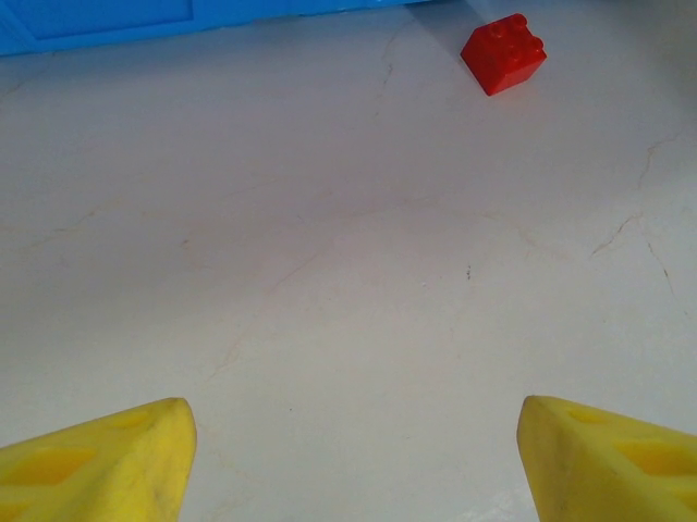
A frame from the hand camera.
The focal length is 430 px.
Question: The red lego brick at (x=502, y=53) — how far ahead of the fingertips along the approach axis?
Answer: 18.3 cm from the fingertips.

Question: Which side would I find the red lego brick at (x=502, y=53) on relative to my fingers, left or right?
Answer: The answer is right.

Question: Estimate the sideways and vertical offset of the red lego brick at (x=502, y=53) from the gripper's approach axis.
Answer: Move 7.9 cm to the right and 7.3 cm up.

